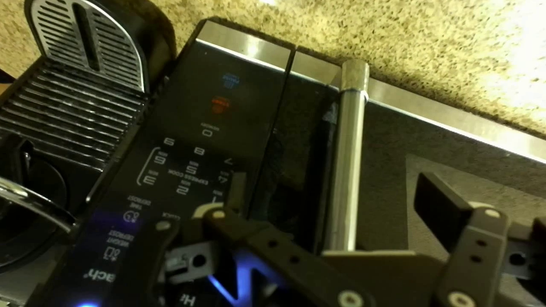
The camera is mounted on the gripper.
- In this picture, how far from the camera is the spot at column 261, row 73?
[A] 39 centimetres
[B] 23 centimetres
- [B] 23 centimetres
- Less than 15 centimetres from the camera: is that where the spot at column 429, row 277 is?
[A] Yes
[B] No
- [A] Yes
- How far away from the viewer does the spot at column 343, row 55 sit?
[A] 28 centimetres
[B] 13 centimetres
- [A] 28 centimetres
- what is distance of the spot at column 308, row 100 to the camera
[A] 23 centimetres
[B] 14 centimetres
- [A] 23 centimetres
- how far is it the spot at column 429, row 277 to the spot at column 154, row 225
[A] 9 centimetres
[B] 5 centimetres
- [A] 9 centimetres
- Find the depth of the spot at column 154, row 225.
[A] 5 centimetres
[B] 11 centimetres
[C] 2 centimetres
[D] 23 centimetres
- [B] 11 centimetres
